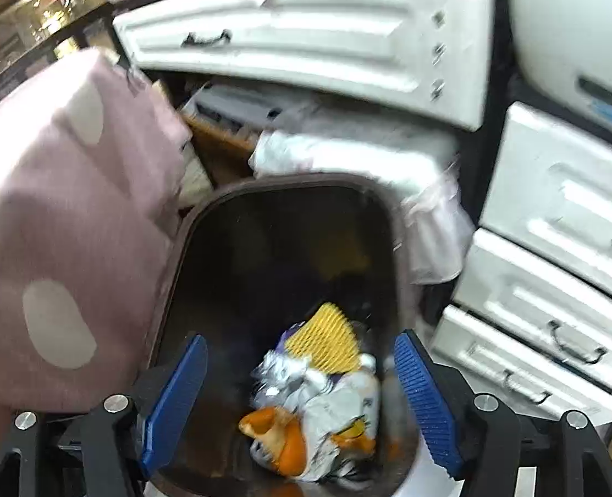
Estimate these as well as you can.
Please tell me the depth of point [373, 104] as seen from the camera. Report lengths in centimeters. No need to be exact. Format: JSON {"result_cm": 51}
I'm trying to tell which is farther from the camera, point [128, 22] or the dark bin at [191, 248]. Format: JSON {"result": "point [128, 22]"}
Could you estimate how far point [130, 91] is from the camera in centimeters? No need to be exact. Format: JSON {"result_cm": 31}
